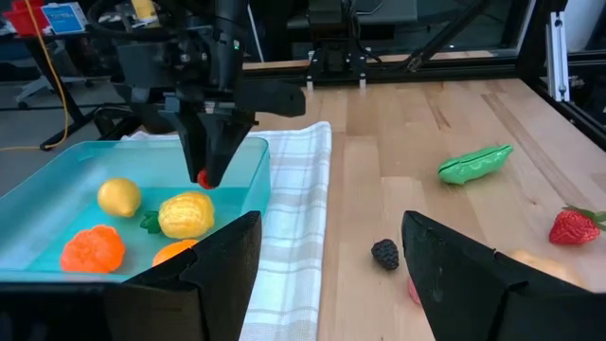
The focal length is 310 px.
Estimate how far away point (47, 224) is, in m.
0.347
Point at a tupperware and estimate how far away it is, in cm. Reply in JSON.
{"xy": [34, 185], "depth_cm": 32.8}
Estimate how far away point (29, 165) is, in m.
2.109
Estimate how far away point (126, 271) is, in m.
0.295
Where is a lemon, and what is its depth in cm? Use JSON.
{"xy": [119, 197], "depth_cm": 33.6}
